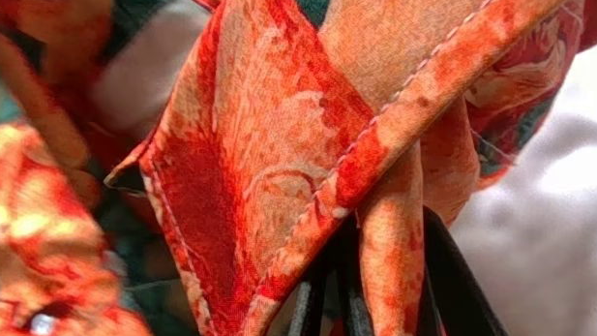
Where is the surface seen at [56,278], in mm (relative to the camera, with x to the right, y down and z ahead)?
(-141, 65, 367)

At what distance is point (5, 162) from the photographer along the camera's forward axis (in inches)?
16.32

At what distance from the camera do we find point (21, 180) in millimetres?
406

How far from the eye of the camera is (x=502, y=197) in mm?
287

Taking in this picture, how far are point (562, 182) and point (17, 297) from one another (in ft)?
1.028

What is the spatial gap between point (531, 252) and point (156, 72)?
0.580ft

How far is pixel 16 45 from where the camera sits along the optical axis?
10.24 inches

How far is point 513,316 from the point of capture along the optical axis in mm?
268

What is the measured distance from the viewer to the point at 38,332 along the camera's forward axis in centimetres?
35.9

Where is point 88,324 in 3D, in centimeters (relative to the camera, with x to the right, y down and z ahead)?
(-11.7, 8.8, 34.9)

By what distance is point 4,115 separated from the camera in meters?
0.435

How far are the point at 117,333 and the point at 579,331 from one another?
0.236m

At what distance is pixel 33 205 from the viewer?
0.393 metres

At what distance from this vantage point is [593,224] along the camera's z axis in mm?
269

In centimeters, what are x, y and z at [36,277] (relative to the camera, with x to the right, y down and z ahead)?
(-15.5, 6.5, 37.4)
